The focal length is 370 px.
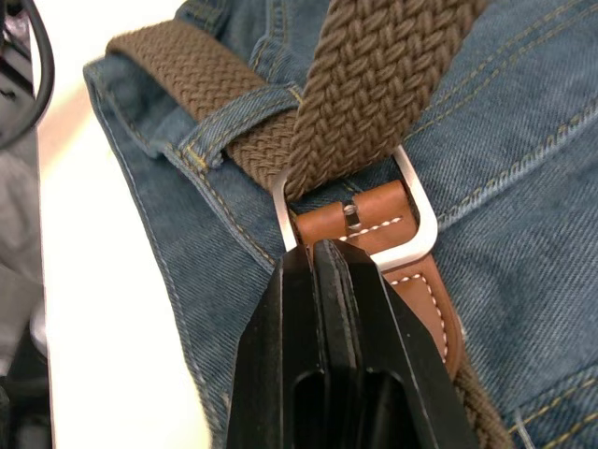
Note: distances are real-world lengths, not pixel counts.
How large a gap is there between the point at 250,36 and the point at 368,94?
124 mm

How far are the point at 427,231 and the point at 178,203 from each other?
0.317 ft

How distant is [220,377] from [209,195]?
0.201 ft

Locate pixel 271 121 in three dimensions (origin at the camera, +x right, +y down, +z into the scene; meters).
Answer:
(-0.010, -0.036, 0.134)

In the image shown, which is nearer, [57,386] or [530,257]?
[530,257]

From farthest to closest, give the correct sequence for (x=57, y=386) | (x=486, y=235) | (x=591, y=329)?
(x=57, y=386) → (x=486, y=235) → (x=591, y=329)

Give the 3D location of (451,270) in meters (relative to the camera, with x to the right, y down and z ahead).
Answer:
(0.043, 0.014, 0.102)

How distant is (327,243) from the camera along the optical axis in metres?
0.085

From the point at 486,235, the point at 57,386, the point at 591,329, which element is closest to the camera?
the point at 591,329

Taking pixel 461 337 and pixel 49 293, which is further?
pixel 49 293

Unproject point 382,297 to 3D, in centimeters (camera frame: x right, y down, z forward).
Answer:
(1.6, 1.4, 6.7)

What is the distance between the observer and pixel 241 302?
0.367ft

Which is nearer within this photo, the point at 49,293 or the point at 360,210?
the point at 360,210

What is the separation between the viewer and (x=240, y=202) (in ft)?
0.419

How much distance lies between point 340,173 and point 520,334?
6.4cm

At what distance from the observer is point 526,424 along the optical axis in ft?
0.259

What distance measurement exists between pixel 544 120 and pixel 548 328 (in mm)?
65

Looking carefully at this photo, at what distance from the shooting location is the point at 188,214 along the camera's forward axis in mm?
143

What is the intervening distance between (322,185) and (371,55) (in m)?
0.051

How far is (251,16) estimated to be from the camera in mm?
189

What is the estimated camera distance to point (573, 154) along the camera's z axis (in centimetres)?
10.6

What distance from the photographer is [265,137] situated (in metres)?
0.130

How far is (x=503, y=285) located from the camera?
95 millimetres
